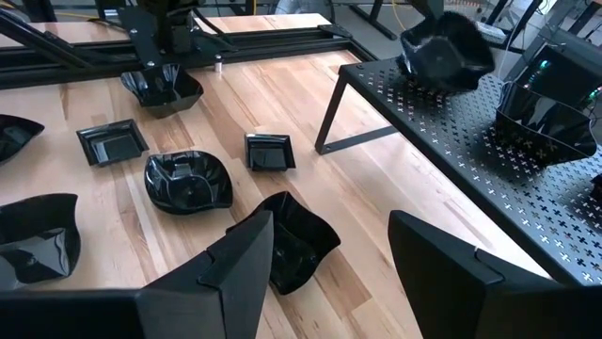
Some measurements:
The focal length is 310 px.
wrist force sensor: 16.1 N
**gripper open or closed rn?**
Open

**Work out which of the spot at (208, 134) and the crumpled-looking wavy plate @ (296, 234) is closer to the camera.**
the crumpled-looking wavy plate @ (296, 234)

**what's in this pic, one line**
A wrist-view shot of glossy black dishes on a wooden table, with more on a black perforated rack to the right.

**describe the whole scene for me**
Several glossy black dishes, some square and some with wavy or pointed rims, are spread over a light striped wood tabletop. On the right, a black perforated metal rack or stand holds more black dishes. Dark gripper fingers show at the bottom edge, and black frame parts and cables are at the top.

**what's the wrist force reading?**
The wrist force sensor reads 16.1 N.

**nearer the camera? the spot at (500, 47) or the spot at (299, 28)**
the spot at (299, 28)

